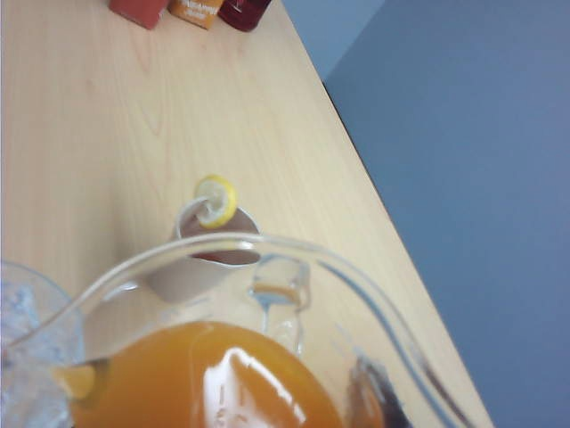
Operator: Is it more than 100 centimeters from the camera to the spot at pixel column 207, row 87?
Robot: No
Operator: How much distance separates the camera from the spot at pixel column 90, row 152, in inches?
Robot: 16.5 inches
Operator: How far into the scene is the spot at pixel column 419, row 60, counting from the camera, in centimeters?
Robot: 206.6 centimeters
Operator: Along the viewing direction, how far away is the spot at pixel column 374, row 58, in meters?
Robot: 2.344 meters
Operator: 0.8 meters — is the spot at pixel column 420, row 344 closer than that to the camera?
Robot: Yes
